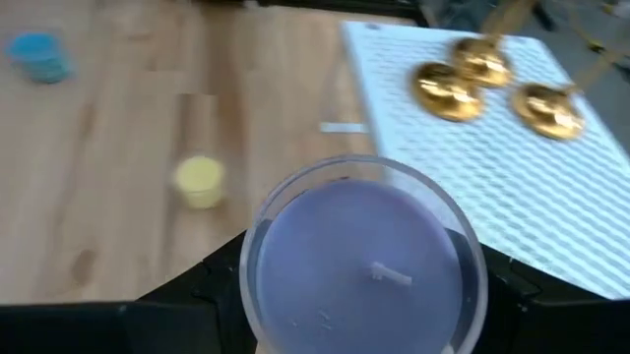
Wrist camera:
If the purple candle jar near column 364, row 280 were picked up and set down at the yellow candle near column 200, row 172, it would have traveled across the image to the left.
The vertical direction in the picture that takes the purple candle jar near column 364, row 280 to the yellow candle near column 200, row 172 is up.
the purple candle jar near column 364, row 280 is the destination; in depth from the camera, the yellow candle near column 200, row 172 goes closer
